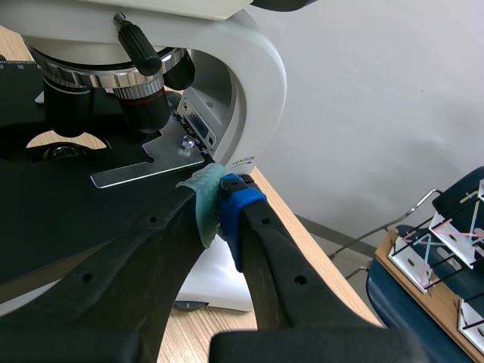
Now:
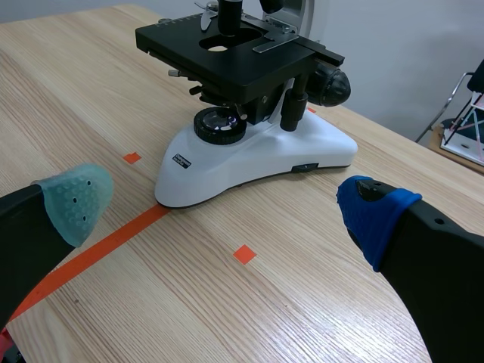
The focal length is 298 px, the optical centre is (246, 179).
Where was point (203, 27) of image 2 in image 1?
[39, 98]
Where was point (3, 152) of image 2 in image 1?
out of view
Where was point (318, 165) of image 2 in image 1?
[208, 304]
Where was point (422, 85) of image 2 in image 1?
[393, 182]
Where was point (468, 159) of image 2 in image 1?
[409, 278]
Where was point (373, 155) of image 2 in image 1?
hidden
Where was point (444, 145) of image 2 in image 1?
[391, 256]
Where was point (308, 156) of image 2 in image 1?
[194, 295]
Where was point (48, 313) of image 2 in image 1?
out of view
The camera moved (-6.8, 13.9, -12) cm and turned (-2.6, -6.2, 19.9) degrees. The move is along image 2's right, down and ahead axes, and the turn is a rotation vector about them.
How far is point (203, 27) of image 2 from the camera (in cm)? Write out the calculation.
Same point in image 1: (39, 98)
Lens distortion: small
Without the rotation = (39, 98) rotated by (2.6, 6.2, -19.9) degrees = (66, 155)
Disparity in x = 66 - 203 = -137 px
Pixels from centre = 66 - 246 = -180 px
Depth = (focal length * move right - pixels from centre * move ahead) / disparity = (298 * (-6.8) - (-180) * (-12)) / (-137) = (-2026.4 - 2160) / (-137) = -4186.4 / (-137) = 30.6 cm
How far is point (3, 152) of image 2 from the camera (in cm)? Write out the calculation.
Same point in image 1: out of view, so can't triangulate
Depth ~ 39.9 cm
